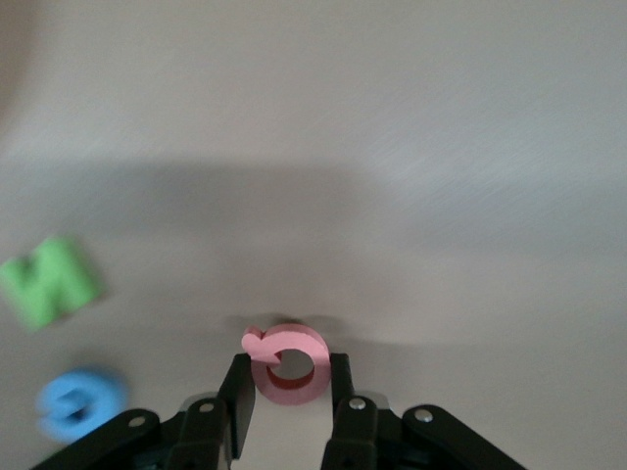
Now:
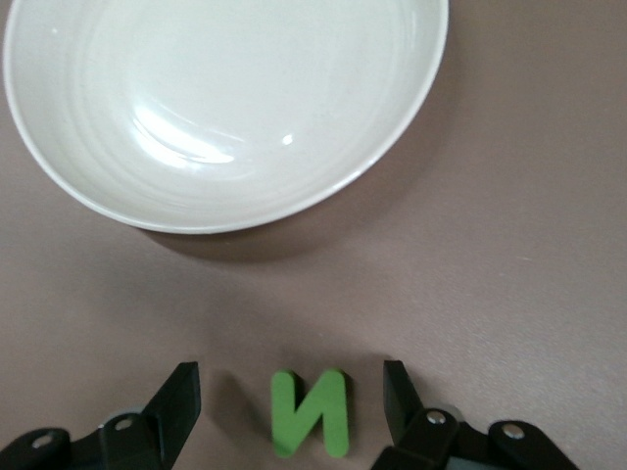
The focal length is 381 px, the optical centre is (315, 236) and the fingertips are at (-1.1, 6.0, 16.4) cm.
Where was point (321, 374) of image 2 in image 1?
[42, 246]
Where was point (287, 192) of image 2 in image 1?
out of view
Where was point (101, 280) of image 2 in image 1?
out of view
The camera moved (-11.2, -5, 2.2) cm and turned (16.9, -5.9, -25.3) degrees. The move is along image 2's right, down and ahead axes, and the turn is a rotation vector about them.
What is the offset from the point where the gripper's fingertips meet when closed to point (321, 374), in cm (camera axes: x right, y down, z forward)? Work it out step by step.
In image 1: (42, 246)
Lens distortion: small
Without the rotation = (42, 246) rotated by (-16.9, 5.9, 25.3) degrees = (92, 249)
Parallax in x = 92 − 321 = -229 px
Pixels from centre = 92 − 315 = -223 px
Depth = (focal length × move right − pixels from centre × move ahead) ÷ parallax = (381 × (-11.2) − (-223) × 2.2) ÷ (-229) = (-4267.2 − (-490.6)) ÷ (-229) = -3776.6 ÷ (-229) = 16.5 cm
Right of the camera = (x − centre x) × depth ÷ focal length = (321 − 315) × 16.5 ÷ 381 = 0.3 cm
Down from the camera = (y − centre y) × depth ÷ focal length = (374 − 236) × 16.5 ÷ 381 = 6.0 cm
From the fingertips = (right, down, depth) − fingertips = (0.3, 6.0, 16.5) − (-1.1, 6.0, 16.4) = (1.4, 0.0, 0.1) cm
Would closing now pinch that exact spot? yes
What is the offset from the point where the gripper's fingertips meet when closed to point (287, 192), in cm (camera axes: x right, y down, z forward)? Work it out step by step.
In image 1: out of view, so can't triangulate
Depth by eye ≈ 15.7 cm
Right of the camera = (x − centre x) × depth ÷ focal length = (287 − 315) × 15.7 ÷ 381 = -1.2 cm
Down from the camera = (y − centre y) × depth ÷ focal length = (192 − 236) × 15.7 ÷ 381 = -1.8 cm
From the fingertips = (right, down, depth) − fingertips = (-1.2, -1.8, 15.7) − (-1.1, 6.0, 16.4) = (-0.1, -7.8, -0.7) cm
Would closing now pinch that exact spot? no
